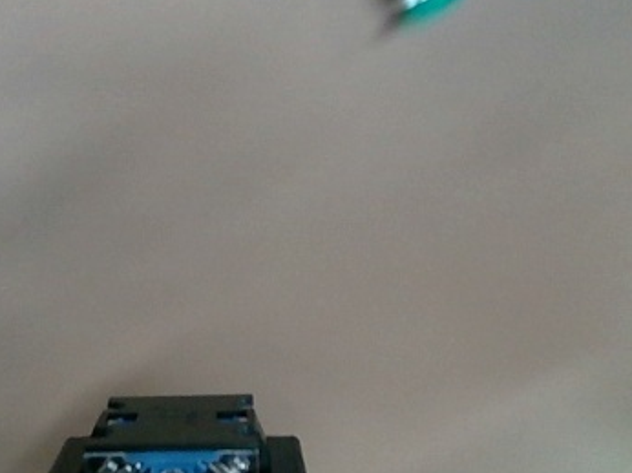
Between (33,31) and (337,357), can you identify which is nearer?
(33,31)

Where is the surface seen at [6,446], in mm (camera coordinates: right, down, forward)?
(-199, 135, 435)

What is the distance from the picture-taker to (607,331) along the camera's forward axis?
0.464 metres

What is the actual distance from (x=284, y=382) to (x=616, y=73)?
258 millimetres

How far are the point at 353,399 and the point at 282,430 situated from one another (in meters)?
0.050

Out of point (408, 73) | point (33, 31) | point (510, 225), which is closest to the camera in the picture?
point (33, 31)

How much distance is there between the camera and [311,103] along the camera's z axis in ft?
1.236

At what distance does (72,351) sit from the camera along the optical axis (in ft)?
1.363

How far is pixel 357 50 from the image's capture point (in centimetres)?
36.9

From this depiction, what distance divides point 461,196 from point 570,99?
0.077 metres

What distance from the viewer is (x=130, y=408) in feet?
0.524

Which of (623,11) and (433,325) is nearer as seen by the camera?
(623,11)

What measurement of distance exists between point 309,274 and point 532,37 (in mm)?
176

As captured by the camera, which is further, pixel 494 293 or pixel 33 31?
pixel 494 293

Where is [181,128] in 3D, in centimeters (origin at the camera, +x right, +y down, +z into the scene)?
(-7.2, -5.8, 37.2)

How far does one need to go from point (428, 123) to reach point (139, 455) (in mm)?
291

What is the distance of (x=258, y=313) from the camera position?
0.423 m

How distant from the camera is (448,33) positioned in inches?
14.67

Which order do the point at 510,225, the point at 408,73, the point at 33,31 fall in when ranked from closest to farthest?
1. the point at 33,31
2. the point at 408,73
3. the point at 510,225

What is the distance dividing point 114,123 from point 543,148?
0.773 feet

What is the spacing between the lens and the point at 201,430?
5.82 inches

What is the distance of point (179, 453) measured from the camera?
13.8 cm

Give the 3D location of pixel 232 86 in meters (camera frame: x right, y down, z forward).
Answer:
(-0.044, -0.079, 0.367)
